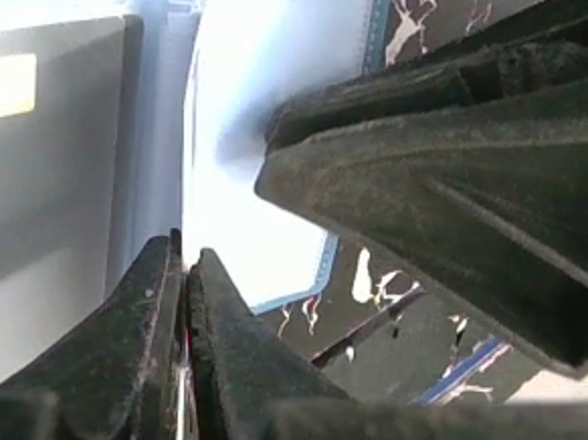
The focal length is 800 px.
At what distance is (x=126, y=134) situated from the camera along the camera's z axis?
0.537ft

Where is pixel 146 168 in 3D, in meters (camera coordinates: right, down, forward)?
(-0.032, -0.011, 0.168)

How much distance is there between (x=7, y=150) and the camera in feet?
0.47

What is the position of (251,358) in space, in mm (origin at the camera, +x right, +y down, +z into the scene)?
(-5, 15, 89)

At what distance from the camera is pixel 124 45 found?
0.15m

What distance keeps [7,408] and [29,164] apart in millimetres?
124

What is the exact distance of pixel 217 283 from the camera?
117mm

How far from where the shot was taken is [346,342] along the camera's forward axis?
288 mm

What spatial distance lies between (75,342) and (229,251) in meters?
0.11

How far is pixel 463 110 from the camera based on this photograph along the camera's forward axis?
15.9 cm

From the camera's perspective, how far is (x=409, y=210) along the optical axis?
0.575ft

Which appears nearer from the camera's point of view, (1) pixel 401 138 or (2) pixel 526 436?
(2) pixel 526 436

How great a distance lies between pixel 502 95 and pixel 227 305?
9.0cm

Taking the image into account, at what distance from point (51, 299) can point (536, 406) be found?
14.9 centimetres

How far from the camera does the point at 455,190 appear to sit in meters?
0.17

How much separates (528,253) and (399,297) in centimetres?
12.0

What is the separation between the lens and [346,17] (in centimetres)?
19.5

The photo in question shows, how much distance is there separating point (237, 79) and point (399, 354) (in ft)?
0.58

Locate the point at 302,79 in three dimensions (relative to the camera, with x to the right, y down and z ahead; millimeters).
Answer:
(2, -34, 193)
